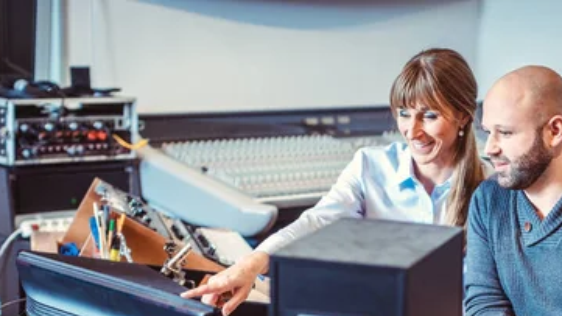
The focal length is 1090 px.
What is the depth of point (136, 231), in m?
2.629
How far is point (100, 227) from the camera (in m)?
2.549
